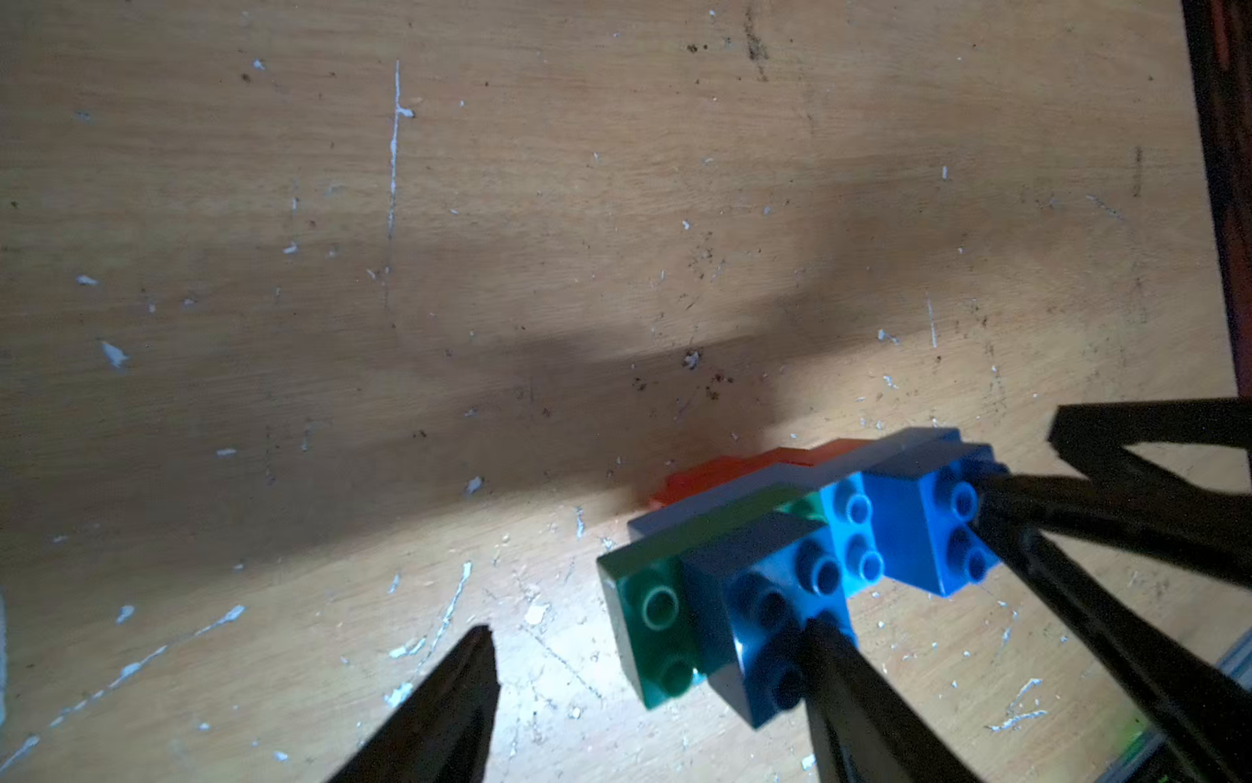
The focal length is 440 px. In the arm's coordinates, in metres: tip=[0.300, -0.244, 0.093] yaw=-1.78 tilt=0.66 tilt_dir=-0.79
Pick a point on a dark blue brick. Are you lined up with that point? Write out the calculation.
Dark blue brick: at (766, 603)
Going straight down, the gripper lands at: (638, 643)
Gap right in the picture ~ 0.020 m
Gap up in the picture ~ 0.011 m
Picture right, in the arm's axes = (cos(yaw), sin(yaw)) = (cos(-1.78), sin(-1.78)) = (-0.208, -0.978)
Picture up, in the arm's axes = (-sin(yaw), cos(yaw)) = (0.978, -0.208)
Move = gap right * picture right + gap up * picture up = 0.020 * (-0.208, -0.978) + 0.011 * (0.978, -0.208) = (0.007, -0.022) m
Goal = tip + move = (0.300, -0.244) + (0.007, -0.022) = (0.307, -0.266) m
Distance to move = sqrt(0.007**2 + (-0.022)**2) = 0.023 m
Lined up (within 0.02 m)? 0.023 >= 0.02, so no
